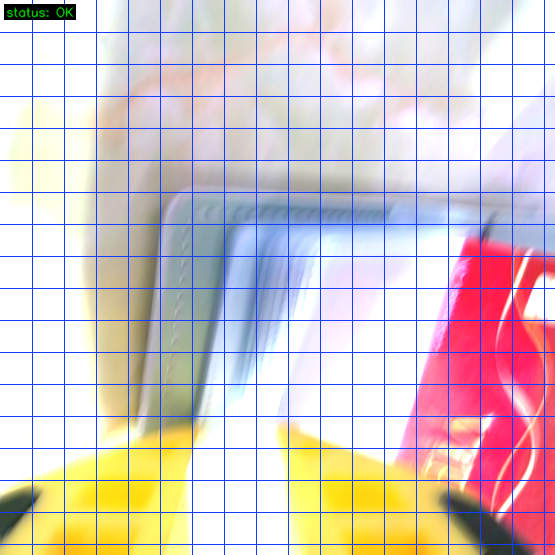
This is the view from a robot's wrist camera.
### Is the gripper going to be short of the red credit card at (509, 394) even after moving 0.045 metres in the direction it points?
No

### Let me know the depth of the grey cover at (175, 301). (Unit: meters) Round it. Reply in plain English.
The grey cover at (175, 301) has a depth from the camera of 0.08 metres.

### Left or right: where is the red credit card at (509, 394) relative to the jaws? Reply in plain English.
With the gripper as reference, the red credit card at (509, 394) sits to the right.

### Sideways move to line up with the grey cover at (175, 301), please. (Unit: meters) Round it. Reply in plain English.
The lateral offset of the grey cover at (175, 301) from the gripper fingertips is 0.01 metres left.

